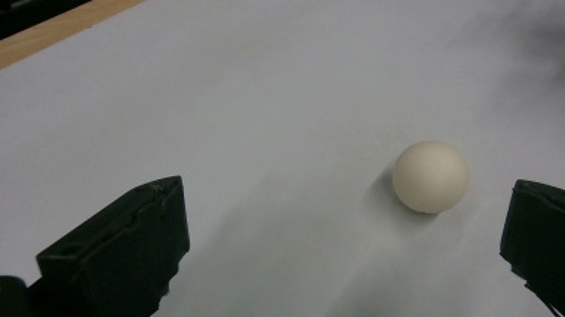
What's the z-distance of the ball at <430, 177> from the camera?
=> About 0.162 metres.
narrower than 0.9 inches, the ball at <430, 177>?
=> No.
